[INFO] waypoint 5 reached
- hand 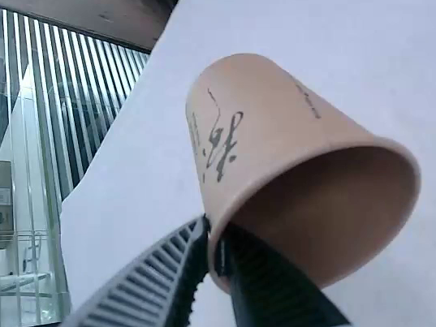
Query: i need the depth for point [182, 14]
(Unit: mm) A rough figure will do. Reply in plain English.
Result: Estimated at 350 millimeters.
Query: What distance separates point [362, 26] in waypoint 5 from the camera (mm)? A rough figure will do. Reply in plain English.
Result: That's 206 millimeters.
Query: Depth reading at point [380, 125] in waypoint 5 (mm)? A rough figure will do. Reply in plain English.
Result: Around 194 millimeters.
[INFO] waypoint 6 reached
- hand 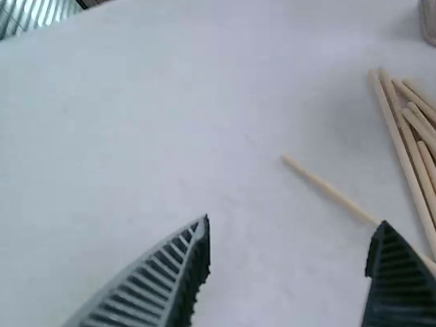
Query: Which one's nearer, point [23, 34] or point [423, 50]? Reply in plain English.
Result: It's point [423, 50].
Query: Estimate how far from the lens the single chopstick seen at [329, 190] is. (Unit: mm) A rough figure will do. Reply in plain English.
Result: Estimated at 253 millimeters.
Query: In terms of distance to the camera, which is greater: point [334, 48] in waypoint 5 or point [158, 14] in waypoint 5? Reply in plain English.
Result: I think point [158, 14] in waypoint 5.
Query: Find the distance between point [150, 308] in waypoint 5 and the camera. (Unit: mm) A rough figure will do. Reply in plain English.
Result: It's about 90 millimeters away.
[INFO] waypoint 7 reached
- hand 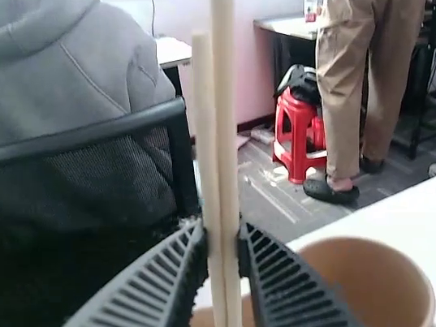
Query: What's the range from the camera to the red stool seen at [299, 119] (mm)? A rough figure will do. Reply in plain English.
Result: I'd estimate 1746 millimeters.
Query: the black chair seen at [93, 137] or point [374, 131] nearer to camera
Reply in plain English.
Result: That's the black chair seen at [93, 137].
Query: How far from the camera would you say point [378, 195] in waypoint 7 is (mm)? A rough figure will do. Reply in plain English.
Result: The depth is 1710 millimeters.
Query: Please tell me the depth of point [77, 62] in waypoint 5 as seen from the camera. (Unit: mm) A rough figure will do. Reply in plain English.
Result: Close to 872 millimeters.
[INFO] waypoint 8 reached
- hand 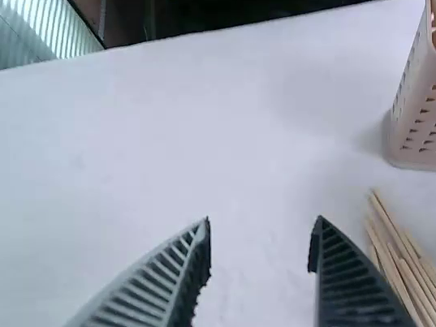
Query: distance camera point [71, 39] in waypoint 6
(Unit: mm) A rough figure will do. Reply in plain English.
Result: About 453 millimeters from the camera.
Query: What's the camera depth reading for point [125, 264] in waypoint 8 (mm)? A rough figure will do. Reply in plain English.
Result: 384 millimeters or so.
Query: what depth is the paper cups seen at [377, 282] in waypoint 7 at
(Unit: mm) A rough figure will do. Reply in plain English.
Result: Looks like 218 millimeters.
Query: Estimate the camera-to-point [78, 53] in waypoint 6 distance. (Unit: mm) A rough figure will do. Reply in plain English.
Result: It's roughly 434 millimeters from the lens.
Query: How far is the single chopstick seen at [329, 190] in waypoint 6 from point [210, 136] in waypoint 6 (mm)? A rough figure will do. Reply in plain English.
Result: Around 111 millimeters, point to point.
